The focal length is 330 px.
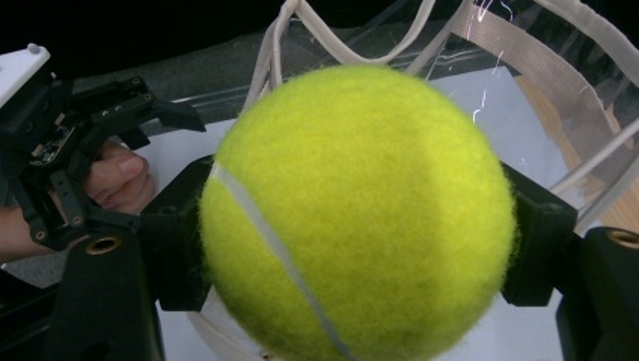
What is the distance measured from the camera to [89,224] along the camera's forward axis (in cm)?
21.3

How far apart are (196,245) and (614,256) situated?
88mm

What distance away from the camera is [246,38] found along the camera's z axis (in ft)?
4.014

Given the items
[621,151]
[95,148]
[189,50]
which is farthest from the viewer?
[189,50]

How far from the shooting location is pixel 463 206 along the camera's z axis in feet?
0.207

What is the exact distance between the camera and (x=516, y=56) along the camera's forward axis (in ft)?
0.831

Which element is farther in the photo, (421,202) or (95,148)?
(95,148)

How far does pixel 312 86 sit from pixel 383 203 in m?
0.031

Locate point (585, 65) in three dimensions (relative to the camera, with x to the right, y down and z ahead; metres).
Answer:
(0.169, -0.073, 0.206)

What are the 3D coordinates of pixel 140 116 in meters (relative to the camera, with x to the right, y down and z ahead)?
(-0.142, -0.051, 0.261)

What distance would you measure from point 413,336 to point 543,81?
252 mm

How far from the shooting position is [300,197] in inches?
2.37

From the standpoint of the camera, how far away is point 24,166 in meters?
0.221

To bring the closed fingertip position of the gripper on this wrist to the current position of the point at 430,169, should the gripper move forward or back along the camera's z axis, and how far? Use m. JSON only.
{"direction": "back", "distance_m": 0.050}

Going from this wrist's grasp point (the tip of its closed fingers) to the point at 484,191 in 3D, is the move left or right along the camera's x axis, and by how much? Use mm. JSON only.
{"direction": "right", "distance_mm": 25}

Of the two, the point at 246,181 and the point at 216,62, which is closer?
the point at 246,181

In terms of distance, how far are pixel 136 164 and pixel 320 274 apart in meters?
0.264

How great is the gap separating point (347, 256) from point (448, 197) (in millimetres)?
22

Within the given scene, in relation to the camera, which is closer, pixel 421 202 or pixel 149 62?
pixel 421 202

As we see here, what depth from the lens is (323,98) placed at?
0.069m

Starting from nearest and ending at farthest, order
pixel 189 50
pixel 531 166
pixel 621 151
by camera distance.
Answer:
pixel 621 151, pixel 531 166, pixel 189 50

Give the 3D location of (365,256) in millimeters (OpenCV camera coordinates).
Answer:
(9, 14, 60)

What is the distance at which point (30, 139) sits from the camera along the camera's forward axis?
0.219m

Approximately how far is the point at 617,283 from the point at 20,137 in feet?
0.964

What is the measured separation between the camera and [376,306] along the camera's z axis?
63 millimetres

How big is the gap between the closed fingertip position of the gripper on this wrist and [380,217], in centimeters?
5.2

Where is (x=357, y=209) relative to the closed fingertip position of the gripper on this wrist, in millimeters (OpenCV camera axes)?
(-2, -1, -53)
